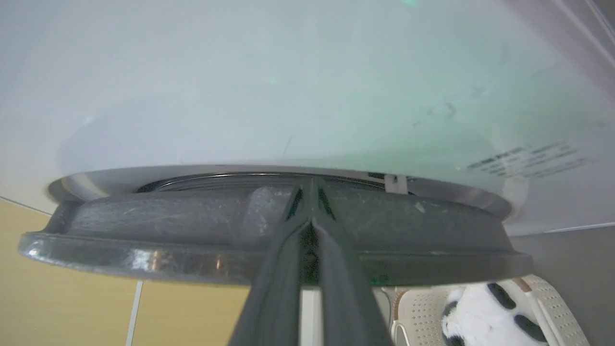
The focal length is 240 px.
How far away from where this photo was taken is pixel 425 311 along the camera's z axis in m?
0.540

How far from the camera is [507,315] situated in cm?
35.9

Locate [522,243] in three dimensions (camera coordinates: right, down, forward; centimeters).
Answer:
(41.7, 14.4, 43.8)

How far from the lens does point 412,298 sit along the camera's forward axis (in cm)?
52.7

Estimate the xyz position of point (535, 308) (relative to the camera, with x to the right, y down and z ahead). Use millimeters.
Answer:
(308, 187, 298)

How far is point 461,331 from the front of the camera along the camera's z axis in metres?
0.427

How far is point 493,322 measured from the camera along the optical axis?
373 millimetres

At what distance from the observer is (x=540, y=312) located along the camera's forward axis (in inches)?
11.53

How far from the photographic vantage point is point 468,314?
1.349 feet

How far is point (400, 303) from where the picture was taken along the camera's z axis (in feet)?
1.714

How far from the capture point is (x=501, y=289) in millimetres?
372
